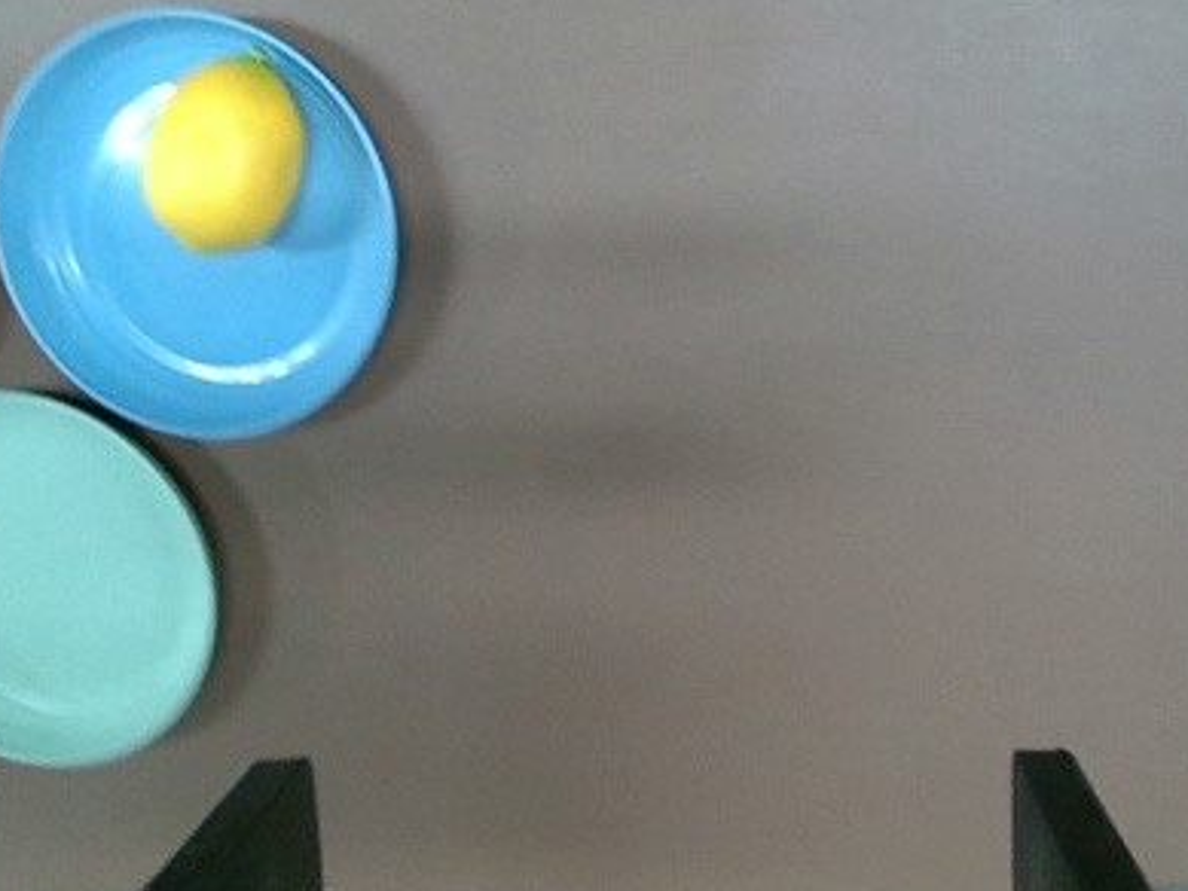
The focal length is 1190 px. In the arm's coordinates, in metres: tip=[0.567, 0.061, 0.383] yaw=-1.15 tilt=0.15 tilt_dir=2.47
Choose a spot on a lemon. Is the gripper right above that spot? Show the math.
Lemon: pixel (227, 144)
Going straight down, the gripper lands at: (827, 314)
Error right in the picture ≈ -0.252 m
Error up in the picture ≈ 0.081 m
Picture right, in the arm's axes = (cos(yaw), sin(yaw)) = (cos(-1.15), sin(-1.15)) = (0.408, -0.913)
Picture up, in the arm's axes = (-sin(yaw), cos(yaw)) = (0.913, 0.408)
Move = error right * picture right + error up * picture up = -0.252 * (0.408, -0.913) + 0.081 * (0.913, 0.408) = (-0.029, 0.263) m
Goal = tip + move = (0.567, 0.061) + (-0.029, 0.263) = (0.538, 0.324) m
Length of the move = sqrt((-0.029)^2 + 0.263^2) = 0.265 m
Lined up (within 0.02 m)? 0.265 >= 0.02, so no
